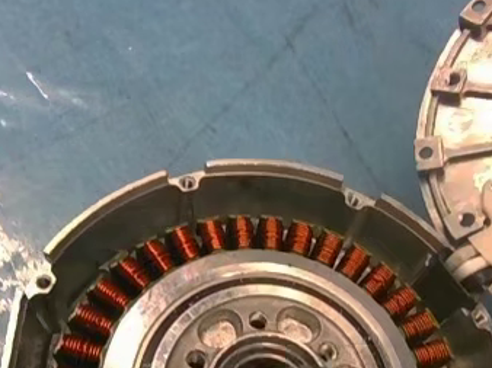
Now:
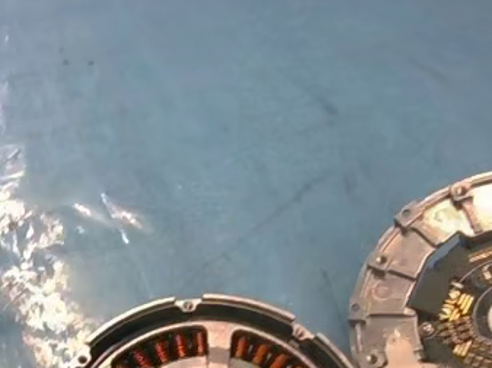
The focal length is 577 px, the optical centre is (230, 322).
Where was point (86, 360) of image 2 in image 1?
[50, 282]
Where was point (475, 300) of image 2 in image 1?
out of view
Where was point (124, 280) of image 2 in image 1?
[78, 180]
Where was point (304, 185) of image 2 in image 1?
[294, 26]
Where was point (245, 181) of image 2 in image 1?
[216, 30]
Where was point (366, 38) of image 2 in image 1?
out of view
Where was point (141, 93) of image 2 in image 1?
out of view
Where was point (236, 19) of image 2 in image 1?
out of view
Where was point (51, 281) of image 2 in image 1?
out of view
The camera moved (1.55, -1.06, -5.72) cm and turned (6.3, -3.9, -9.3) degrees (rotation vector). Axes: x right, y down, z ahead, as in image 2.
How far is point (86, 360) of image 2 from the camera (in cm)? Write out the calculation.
In image 1: (50, 282)
Lens distortion: small
With the camera's turn undone = (50, 282) rotated by (-6.3, 3.9, 9.3) degrees = (96, 321)
Shift in y = 321 - 360 = -39 px
Pixels from centre = 321 - 322 = -1 px
Depth = (focal length × move down - pixels from centre × move ahead) / shift = (577 × (-1.06) - (-1) × (-5.72)) / (-39) = (-611.62 - 5.72) / (-39) = -617.34 / (-39) = 15.8 cm
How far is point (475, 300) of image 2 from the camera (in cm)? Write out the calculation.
In image 1: out of view, so can't triangulate
Depth by eye ≈ 17.0 cm
